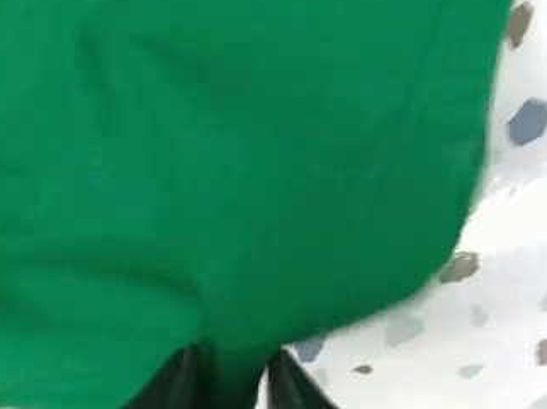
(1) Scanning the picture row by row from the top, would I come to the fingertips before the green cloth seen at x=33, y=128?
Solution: No
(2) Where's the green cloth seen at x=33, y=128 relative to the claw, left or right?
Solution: Left
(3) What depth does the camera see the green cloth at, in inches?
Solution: 9.3 inches
